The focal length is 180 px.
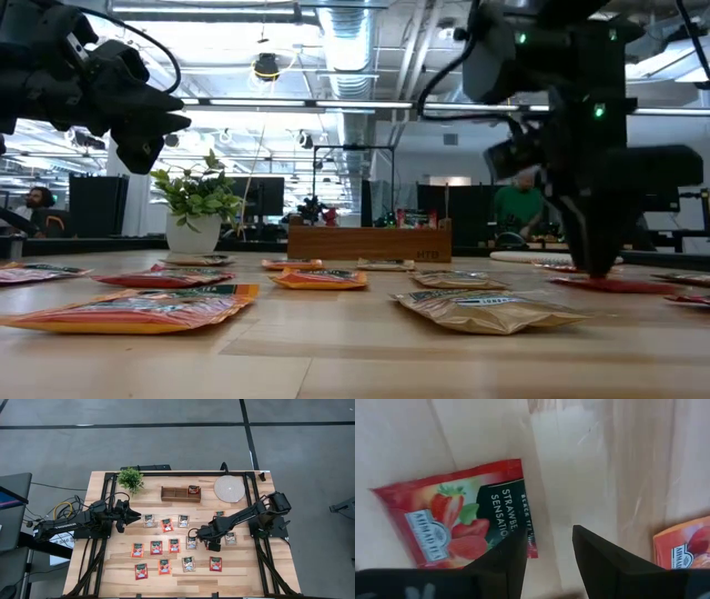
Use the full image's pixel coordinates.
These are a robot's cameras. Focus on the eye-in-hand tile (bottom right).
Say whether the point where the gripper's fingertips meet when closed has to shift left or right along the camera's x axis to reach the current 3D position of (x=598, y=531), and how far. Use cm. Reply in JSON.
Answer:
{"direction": "right", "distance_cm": 3.4}

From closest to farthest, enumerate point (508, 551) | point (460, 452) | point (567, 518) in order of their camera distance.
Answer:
1. point (508, 551)
2. point (460, 452)
3. point (567, 518)

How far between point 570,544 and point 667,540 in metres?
0.071

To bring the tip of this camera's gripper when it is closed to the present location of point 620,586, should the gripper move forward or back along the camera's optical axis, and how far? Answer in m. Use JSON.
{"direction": "back", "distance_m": 0.051}

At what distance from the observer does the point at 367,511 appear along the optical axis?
0.099 metres

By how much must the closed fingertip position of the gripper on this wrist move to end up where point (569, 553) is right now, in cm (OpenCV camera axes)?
(1.5, 1.9, 1.7)

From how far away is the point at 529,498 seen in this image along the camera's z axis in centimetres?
10.8

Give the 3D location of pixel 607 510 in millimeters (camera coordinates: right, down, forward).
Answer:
(48, 7, 117)

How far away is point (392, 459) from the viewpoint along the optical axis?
9.1 centimetres

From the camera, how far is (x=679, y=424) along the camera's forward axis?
0.102 meters

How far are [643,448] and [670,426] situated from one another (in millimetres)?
18

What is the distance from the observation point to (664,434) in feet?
0.338

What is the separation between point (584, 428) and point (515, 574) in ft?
0.264

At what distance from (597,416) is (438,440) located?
0.084 metres

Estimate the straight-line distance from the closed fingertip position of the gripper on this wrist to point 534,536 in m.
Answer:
0.014

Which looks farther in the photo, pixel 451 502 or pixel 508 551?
pixel 451 502

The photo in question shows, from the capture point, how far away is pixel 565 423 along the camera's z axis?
9.5cm

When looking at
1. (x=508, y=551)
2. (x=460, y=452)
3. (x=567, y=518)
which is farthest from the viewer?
(x=567, y=518)

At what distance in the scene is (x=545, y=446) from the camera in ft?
0.321

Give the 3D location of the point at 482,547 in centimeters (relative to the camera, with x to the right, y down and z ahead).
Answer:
(-3.1, 2.9, 11.0)

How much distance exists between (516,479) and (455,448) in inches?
1.39

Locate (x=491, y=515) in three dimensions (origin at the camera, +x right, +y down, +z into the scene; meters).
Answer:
(-0.024, 0.009, 0.104)

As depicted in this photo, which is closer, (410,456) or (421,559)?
(410,456)

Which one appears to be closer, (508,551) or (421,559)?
(508,551)

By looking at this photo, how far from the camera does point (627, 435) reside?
101mm

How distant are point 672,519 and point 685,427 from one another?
61mm

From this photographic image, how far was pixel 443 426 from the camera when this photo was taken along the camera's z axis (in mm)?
88
